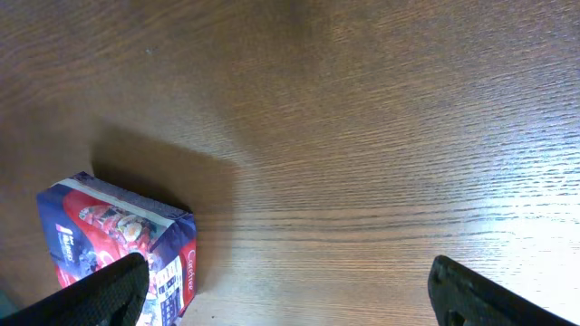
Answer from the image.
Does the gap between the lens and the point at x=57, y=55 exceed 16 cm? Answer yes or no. Yes.
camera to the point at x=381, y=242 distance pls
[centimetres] 20.6 cm.
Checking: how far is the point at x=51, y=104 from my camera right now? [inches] 10.3 in.
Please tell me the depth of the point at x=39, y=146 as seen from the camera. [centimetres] 29.4 cm.
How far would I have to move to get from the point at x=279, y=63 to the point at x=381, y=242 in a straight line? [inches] 5.5 in.
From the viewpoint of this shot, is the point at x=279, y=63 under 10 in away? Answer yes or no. Yes.
